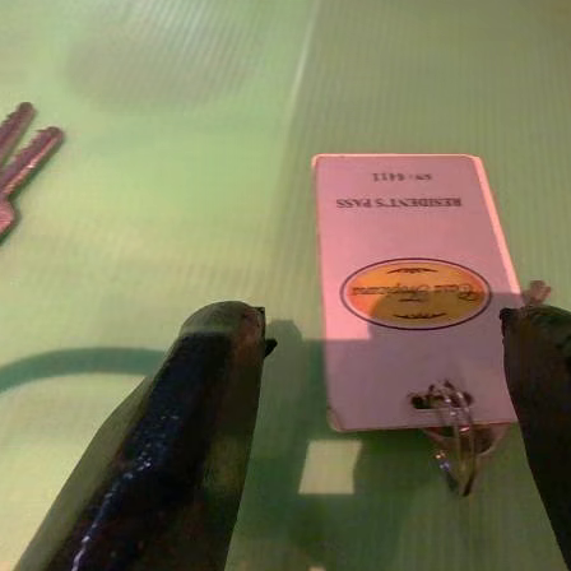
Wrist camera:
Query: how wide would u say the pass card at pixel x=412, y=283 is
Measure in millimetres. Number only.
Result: 48
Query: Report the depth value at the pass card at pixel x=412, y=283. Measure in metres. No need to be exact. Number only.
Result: 0.12
